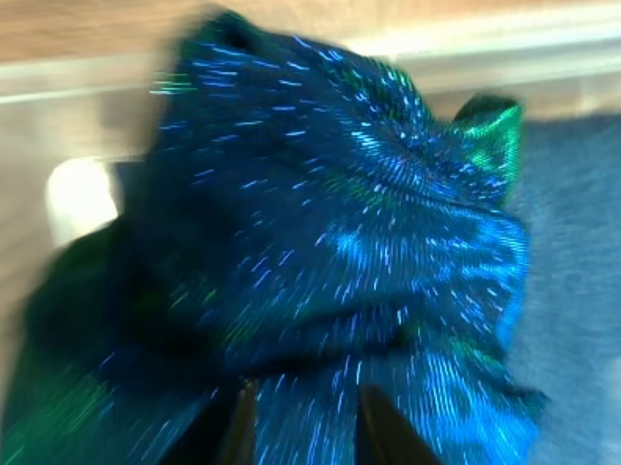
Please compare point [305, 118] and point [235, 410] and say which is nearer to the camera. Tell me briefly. I'd say point [235, 410].
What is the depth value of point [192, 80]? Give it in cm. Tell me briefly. About 13.7 cm from the camera.
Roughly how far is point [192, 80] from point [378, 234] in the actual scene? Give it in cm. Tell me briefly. 6.5 cm
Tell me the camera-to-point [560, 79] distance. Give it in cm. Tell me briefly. Maybe 27.2 cm.
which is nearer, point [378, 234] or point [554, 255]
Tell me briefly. I'd say point [378, 234].
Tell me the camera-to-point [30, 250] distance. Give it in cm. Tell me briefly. Estimated at 25.2 cm.
